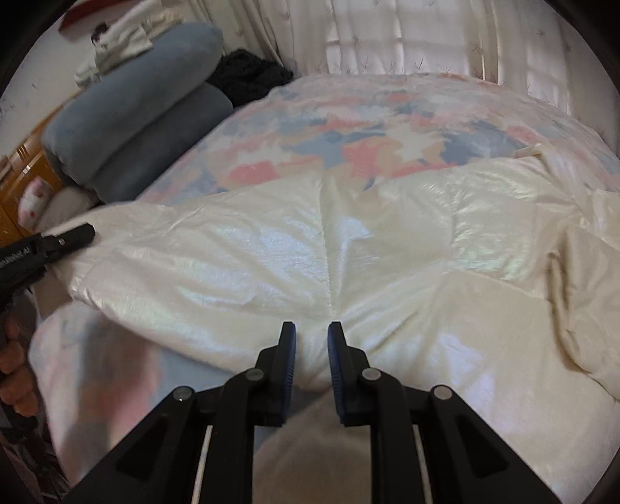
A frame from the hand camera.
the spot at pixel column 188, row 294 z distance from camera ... 14.5 cm
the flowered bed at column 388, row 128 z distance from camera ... 36.1 cm
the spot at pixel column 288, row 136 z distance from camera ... 42.5 cm
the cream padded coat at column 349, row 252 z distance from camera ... 15.4 cm
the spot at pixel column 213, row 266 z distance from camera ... 15.7 cm
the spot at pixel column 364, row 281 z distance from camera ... 14.2 cm
